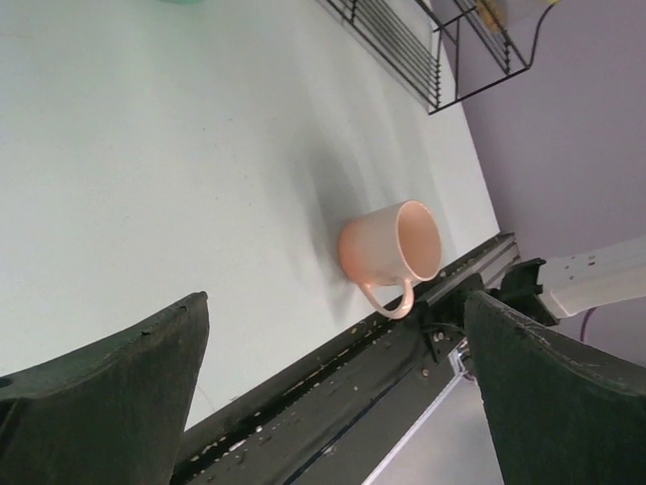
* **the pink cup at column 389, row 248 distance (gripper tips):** 29.9 cm.
